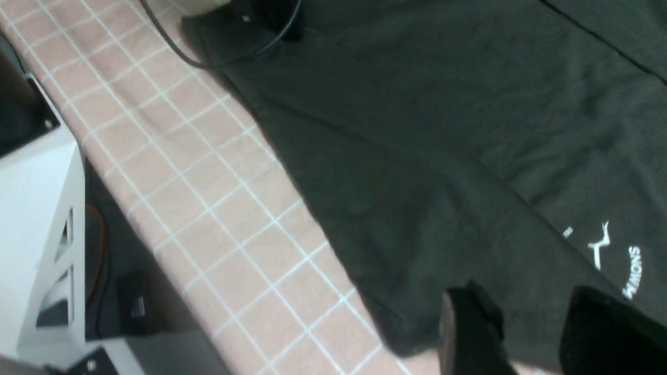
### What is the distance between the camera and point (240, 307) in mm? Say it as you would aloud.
Four hundred nineteen millimetres

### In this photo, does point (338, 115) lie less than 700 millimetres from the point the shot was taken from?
Yep

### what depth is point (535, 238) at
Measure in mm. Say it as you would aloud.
Four hundred thirty-three millimetres

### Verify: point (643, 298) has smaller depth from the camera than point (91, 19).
Yep

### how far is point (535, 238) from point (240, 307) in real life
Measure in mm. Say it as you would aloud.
Two hundred sixty-five millimetres

